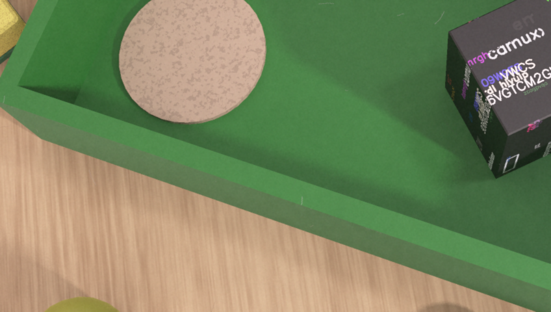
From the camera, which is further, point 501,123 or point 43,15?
point 43,15

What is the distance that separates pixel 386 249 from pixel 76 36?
0.792ft

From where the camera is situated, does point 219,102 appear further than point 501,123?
Yes

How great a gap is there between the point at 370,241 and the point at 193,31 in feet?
0.64

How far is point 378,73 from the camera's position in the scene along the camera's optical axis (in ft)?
1.86

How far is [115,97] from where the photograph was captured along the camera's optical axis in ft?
1.94

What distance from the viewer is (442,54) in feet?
1.85

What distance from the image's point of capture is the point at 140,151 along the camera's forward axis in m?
0.50

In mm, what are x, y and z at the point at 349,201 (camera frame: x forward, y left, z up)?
(471, -39, -24)

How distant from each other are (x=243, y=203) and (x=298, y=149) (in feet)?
0.18

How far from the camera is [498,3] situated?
22.42 inches

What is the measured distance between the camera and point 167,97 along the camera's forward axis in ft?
1.91

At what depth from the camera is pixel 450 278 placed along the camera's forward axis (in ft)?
1.68

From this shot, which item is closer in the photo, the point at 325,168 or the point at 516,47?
the point at 516,47

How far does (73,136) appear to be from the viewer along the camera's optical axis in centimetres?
53.9

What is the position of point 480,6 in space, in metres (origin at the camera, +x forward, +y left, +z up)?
(0.571, -0.132, 0.096)

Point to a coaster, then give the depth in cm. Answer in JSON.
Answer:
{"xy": [192, 58], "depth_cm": 58.8}

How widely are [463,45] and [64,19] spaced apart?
245 mm
